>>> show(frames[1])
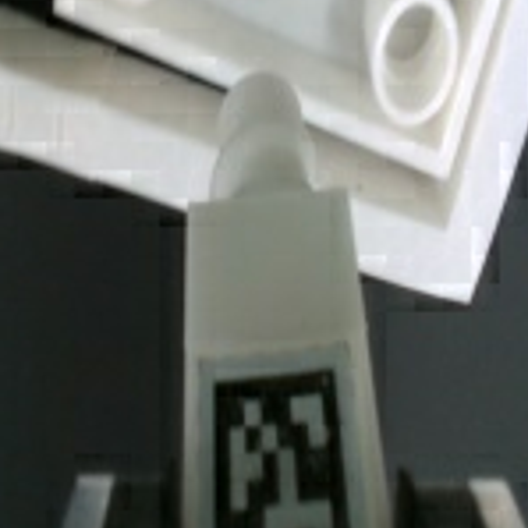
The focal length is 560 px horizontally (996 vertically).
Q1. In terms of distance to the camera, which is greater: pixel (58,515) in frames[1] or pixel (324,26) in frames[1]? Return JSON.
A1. {"result": "pixel (58,515) in frames[1]"}

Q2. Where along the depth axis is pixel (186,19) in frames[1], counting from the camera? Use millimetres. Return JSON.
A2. {"result_mm": 228}

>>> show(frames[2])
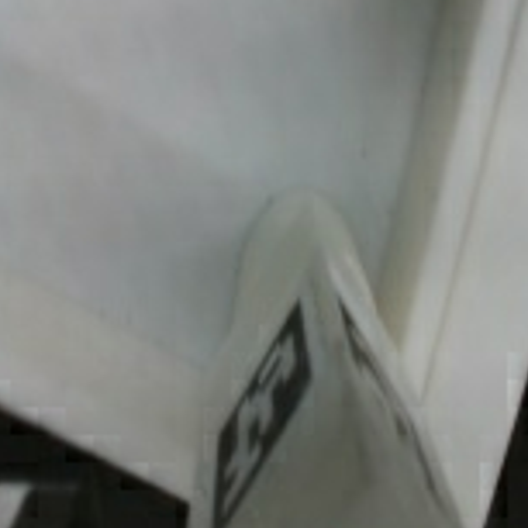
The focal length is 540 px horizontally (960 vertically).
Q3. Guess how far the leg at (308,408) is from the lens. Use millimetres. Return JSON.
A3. {"result_mm": 72}

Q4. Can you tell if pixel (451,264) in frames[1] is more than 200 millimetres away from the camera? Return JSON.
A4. {"result": true}

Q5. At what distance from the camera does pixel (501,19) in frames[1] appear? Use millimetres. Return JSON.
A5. {"result_mm": 216}

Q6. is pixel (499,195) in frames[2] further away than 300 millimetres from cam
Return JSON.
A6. {"result": false}

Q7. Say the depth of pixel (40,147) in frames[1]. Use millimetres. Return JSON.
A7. {"result_mm": 235}

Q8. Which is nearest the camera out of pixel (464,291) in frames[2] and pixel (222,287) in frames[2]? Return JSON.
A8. {"result": "pixel (464,291) in frames[2]"}

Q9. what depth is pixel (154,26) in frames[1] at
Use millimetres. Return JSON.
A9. {"result_mm": 218}

